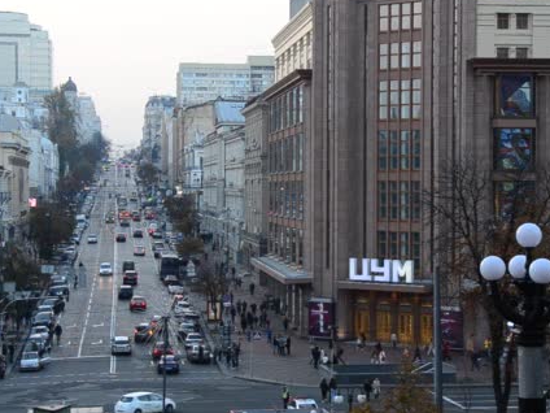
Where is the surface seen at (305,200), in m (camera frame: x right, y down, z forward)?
(1.82, -0.35, 69.04)

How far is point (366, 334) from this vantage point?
2508 inches

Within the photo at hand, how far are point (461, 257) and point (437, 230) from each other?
1720 centimetres

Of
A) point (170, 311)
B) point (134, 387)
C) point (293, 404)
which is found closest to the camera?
point (293, 404)

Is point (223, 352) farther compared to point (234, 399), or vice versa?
point (223, 352)

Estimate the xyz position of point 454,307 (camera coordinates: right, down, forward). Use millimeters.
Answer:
(9215, 5158, 59083)

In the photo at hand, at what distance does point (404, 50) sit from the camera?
204 ft

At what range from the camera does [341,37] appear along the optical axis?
6335cm

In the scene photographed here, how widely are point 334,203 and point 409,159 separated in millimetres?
5173

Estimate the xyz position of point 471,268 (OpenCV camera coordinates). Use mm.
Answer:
(7440, 2333, 43592)

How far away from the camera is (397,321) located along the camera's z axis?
6275 centimetres

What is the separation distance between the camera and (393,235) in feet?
206

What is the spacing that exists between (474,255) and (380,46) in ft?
91.6

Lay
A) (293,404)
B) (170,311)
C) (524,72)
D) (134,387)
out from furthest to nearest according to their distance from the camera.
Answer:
(170,311) → (524,72) → (134,387) → (293,404)

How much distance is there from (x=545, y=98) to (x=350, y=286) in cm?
1447

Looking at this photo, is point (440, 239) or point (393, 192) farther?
point (393, 192)

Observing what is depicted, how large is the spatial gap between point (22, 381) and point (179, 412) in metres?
11.9

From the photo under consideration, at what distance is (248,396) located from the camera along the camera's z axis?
4784 centimetres

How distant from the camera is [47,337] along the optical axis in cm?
6404

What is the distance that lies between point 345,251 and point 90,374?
16760 mm

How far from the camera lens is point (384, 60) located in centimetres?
6282

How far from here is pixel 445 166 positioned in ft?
194
